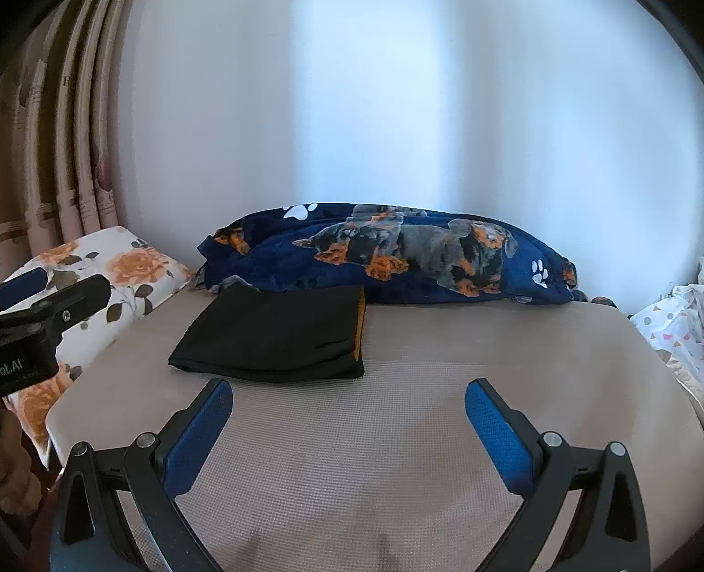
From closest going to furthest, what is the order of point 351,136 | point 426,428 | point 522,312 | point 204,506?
1. point 204,506
2. point 426,428
3. point 522,312
4. point 351,136

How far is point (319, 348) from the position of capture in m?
0.347

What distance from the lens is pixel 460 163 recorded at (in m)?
0.527

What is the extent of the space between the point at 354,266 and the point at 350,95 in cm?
38.1

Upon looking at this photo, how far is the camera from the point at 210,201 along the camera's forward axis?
0.658 m

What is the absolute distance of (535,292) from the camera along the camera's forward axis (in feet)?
1.553

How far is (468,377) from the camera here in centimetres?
33.3

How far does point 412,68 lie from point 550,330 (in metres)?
0.598

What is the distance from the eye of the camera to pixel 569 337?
38.8 cm

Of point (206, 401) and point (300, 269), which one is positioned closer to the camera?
point (206, 401)

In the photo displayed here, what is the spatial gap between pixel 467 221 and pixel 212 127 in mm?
656

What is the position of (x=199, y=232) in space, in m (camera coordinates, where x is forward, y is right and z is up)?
(0.703, -0.438, 0.160)

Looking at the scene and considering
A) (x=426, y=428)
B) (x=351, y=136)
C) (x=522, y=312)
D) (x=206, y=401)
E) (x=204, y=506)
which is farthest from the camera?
(x=351, y=136)

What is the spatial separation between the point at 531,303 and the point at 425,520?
47.6cm

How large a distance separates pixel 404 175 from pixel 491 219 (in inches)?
8.41

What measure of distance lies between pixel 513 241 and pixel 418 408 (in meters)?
0.389

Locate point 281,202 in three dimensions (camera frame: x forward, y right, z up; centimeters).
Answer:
(63.4, -16.9, 20.4)

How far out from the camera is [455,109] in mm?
474

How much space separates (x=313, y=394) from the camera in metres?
0.318

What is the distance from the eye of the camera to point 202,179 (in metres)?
0.632

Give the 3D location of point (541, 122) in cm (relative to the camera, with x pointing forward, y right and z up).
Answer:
(43.2, 42.6, 37.6)

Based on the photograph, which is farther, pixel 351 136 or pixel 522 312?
pixel 351 136

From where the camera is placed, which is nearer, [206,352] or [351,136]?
[206,352]
